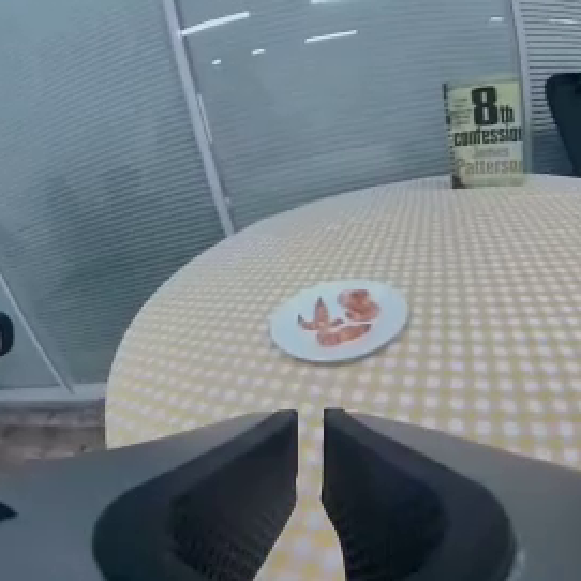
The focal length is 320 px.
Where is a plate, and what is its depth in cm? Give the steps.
Pixel: (339, 318)
Endpoints: (271, 339), (406, 305)
Size in the image = √((406 − 271)² + (339 − 305)²) = 139 px
Actual size ≈ 15.2 cm
Distance from the camera = focal length × actual size / size in the image = 320 × 15.2 / 139 = 35.0 cm
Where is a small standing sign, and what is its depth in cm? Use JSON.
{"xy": [485, 138], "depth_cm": 67.1}
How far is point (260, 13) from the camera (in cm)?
84.3
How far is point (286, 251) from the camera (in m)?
0.59
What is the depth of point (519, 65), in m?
0.89
